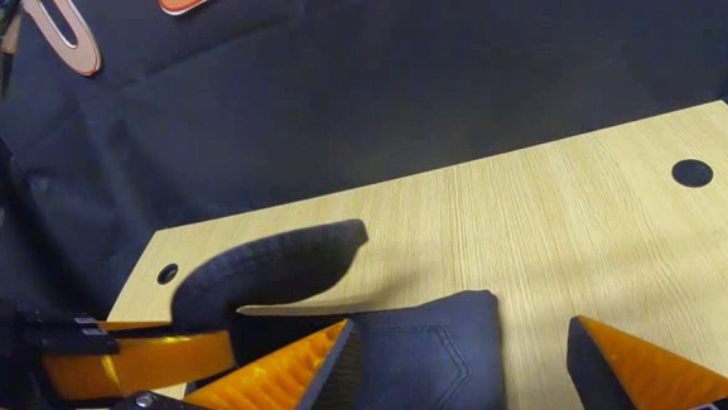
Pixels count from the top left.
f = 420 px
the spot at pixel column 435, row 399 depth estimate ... 0.315m
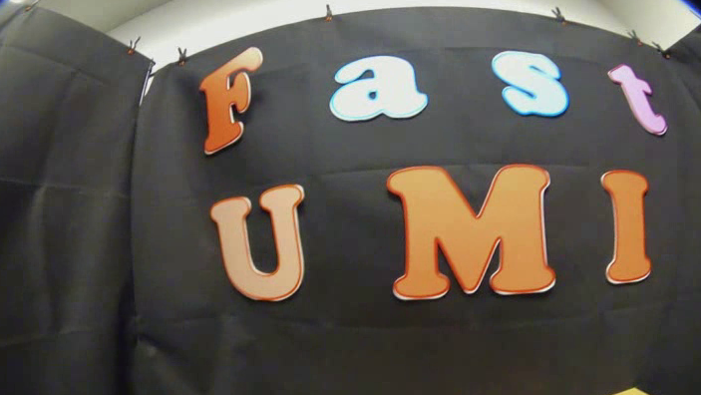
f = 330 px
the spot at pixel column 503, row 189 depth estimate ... 0.673m
